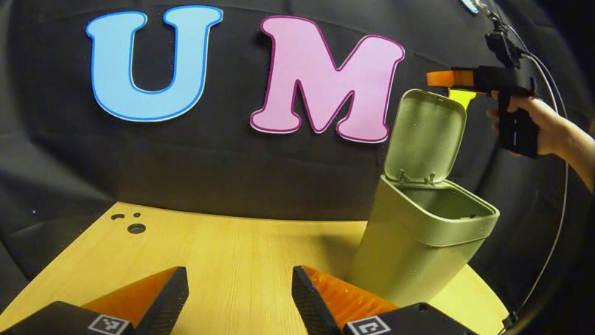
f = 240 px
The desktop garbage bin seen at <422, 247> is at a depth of 29 cm.
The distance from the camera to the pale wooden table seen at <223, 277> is 44 cm.
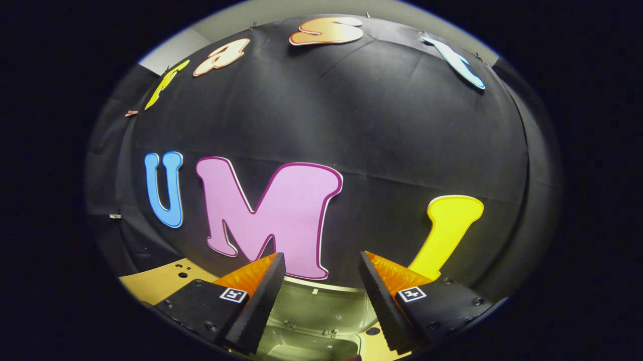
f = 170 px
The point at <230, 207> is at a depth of 32 cm.
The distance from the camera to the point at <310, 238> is 30 cm.
